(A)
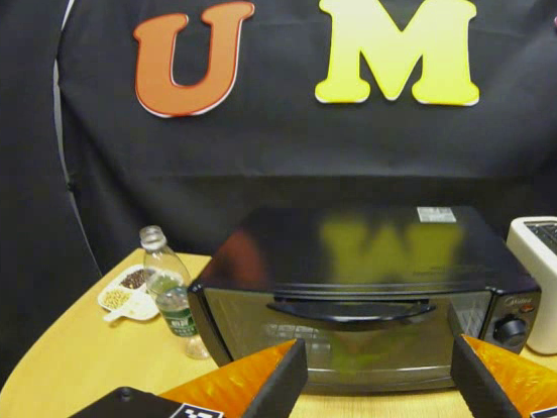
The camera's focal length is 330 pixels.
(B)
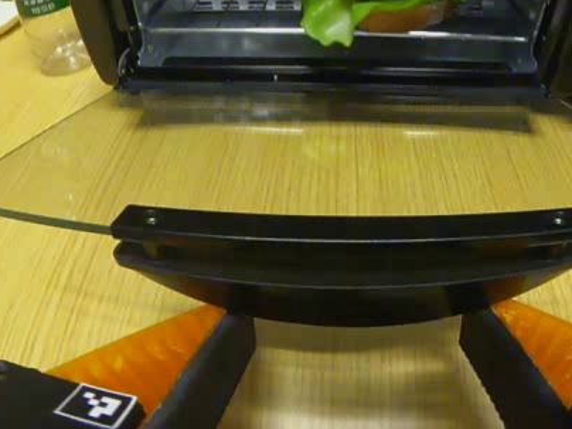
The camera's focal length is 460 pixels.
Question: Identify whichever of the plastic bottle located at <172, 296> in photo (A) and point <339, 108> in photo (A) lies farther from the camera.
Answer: point <339, 108> in photo (A)

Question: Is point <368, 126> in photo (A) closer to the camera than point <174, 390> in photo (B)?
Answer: no

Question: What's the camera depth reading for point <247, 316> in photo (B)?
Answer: 14.8 centimetres

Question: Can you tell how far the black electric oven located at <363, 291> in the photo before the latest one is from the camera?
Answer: 23.4 centimetres

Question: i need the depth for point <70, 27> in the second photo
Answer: 28.4 centimetres

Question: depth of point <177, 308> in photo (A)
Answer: 36.2 centimetres

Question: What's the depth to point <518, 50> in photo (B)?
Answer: 22.0 centimetres

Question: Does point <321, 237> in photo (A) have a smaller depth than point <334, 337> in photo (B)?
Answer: no

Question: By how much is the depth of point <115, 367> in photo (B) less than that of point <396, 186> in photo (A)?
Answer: 50.1 centimetres

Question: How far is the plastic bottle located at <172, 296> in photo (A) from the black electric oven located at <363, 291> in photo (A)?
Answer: 23.5 centimetres

